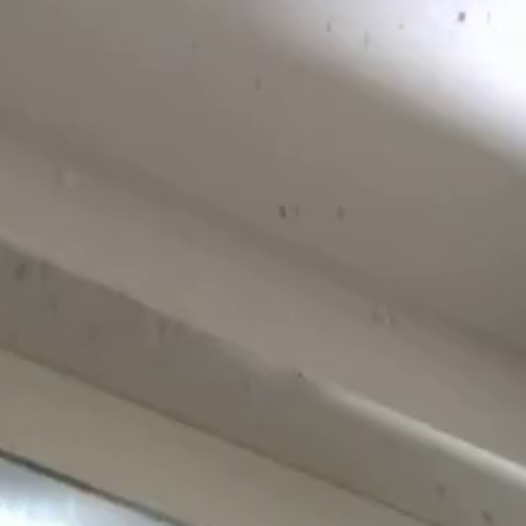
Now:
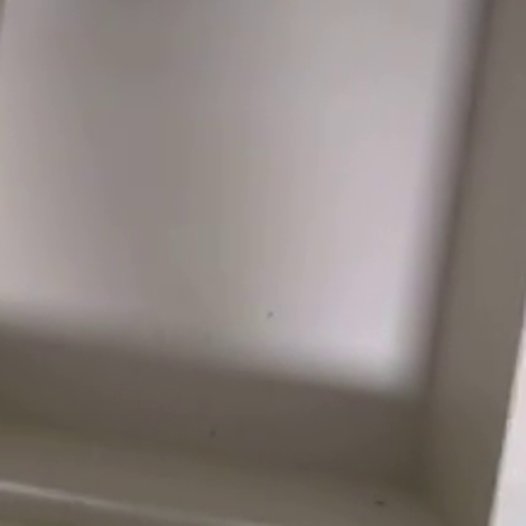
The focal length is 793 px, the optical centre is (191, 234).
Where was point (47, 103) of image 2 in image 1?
out of view
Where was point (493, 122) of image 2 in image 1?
out of view
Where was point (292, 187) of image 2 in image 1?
[405, 89]
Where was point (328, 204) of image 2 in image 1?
[458, 140]
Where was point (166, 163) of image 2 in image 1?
out of view
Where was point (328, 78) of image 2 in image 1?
out of view
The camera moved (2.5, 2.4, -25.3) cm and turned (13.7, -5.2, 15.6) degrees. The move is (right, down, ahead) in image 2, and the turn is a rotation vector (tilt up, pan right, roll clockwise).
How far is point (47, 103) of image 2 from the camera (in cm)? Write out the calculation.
Same point in image 1: out of view, so can't triangulate
Depth by eye ≈ 53.0 cm
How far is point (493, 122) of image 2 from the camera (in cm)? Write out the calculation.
Same point in image 1: out of view, so can't triangulate
Depth by eye ≈ 47.3 cm
